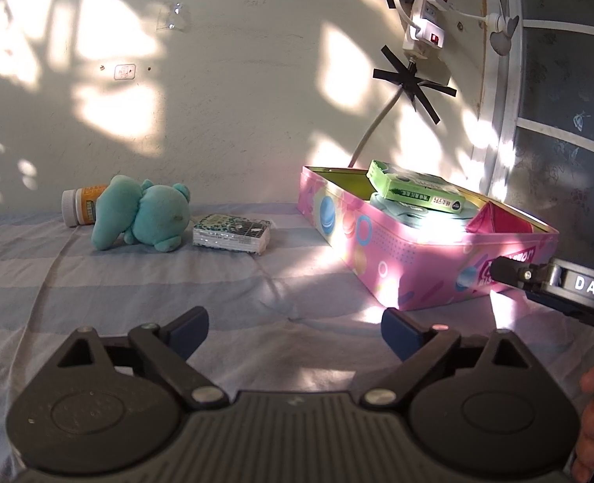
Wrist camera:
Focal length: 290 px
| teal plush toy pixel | x=142, y=213 |
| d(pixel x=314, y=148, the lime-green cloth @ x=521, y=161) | Not in frame. |
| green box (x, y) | x=414, y=188 |
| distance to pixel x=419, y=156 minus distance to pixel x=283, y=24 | 8.0 in. |
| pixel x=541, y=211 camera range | 20.1 in. |
